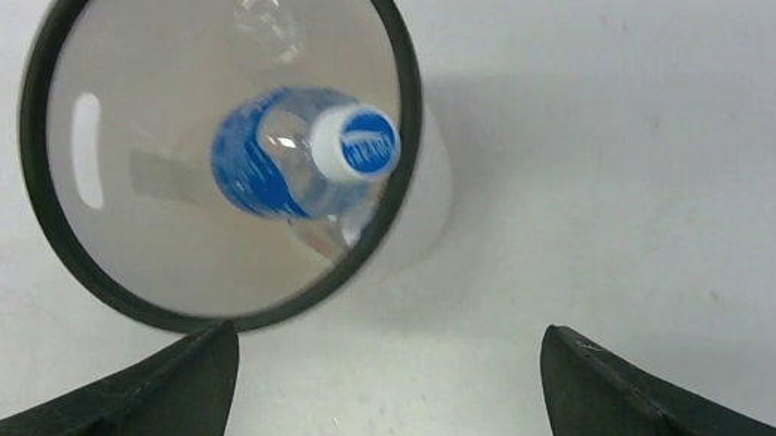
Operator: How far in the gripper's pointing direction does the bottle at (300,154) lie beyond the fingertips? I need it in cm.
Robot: The bottle at (300,154): 11.2 cm.
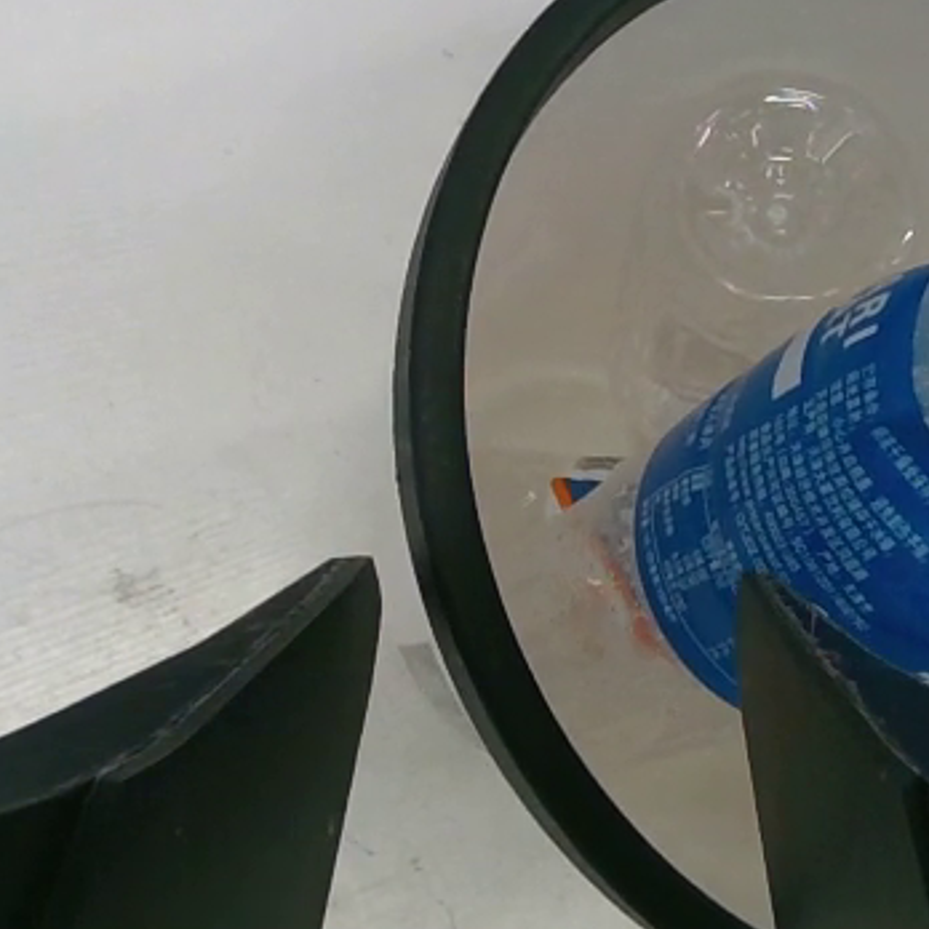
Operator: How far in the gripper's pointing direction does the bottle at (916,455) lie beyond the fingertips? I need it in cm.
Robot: The bottle at (916,455): 0.8 cm.
